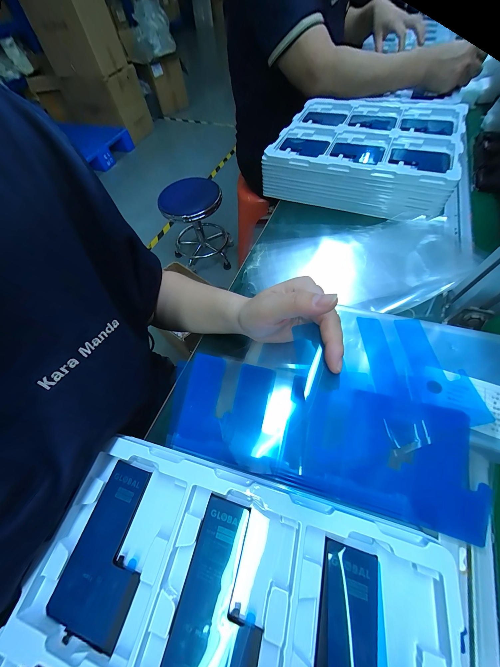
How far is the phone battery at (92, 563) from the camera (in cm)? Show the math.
Edge pixels: (144, 470), (76, 637)
Physical size ≈ 15.7 cm
Size in the image = √((144 − 76)² + (637 − 470)²) = 180 px
Focal length ≈ 220 px
Depth = focal length × physical size ÷ size in the image = 220 × 15.7 ÷ 180 = 19.2 cm
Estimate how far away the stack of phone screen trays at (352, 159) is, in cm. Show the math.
Edge pixels: (263, 152), (461, 171)
Physical size ≈ 41.3 cm
Size in the image = √((461 − 263)² + (171 − 152)²) = 199 px
Depth = focal length × physical size ÷ size in the image = 220 × 41.3 ÷ 199 = 45.7 cm
